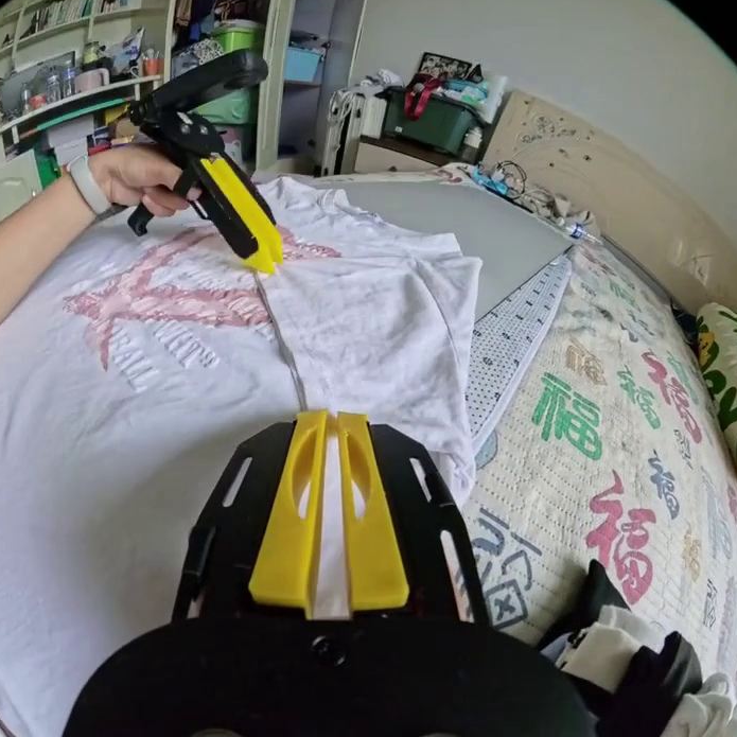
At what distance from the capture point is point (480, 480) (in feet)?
0.805

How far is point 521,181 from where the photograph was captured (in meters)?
1.450

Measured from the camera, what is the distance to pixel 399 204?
0.704 metres

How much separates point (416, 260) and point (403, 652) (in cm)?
47.1

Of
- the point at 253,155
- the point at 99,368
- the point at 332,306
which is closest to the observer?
the point at 99,368

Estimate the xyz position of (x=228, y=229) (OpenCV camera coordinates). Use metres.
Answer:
(-0.145, -0.155, 0.286)

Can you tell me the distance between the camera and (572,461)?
0.936 feet

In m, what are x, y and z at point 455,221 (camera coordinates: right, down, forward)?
(0.226, -0.380, 0.719)

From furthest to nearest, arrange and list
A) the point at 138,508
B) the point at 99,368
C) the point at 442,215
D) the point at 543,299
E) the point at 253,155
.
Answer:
1. the point at 253,155
2. the point at 442,215
3. the point at 543,299
4. the point at 99,368
5. the point at 138,508

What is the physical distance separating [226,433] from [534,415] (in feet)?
1.058

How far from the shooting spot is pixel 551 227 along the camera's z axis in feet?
4.028

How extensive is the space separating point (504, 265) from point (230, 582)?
0.679 m

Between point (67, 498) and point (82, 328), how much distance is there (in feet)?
0.653

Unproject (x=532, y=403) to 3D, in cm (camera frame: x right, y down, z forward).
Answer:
(19.8, 3.5, 33.2)

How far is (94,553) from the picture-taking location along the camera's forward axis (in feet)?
0.377

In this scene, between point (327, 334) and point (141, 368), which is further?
point (327, 334)

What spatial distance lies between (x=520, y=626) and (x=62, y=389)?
448 millimetres

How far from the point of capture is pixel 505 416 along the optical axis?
12.05 inches

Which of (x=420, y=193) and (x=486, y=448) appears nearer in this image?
(x=486, y=448)

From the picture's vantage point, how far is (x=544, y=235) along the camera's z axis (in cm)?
98.8

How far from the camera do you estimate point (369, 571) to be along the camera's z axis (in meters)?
0.057

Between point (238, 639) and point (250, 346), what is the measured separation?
0.843ft
